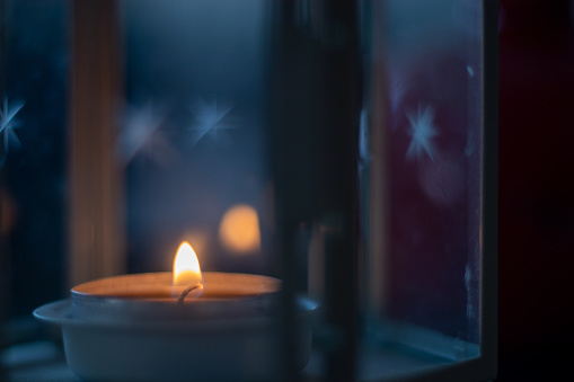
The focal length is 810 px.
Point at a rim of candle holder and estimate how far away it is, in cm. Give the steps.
Location: (164, 326)
Edge pixels: (35, 317), (317, 310)
Size in the image = √((317 - 35)² + (317 - 310)²) = 282 px
Actual size ≈ 5.2 cm
Distance = focal length · actual size / size in the image = 810 · 5.2 / 282 = 14.9 cm
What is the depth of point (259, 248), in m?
0.205
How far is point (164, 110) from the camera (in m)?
0.203
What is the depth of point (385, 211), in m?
0.213
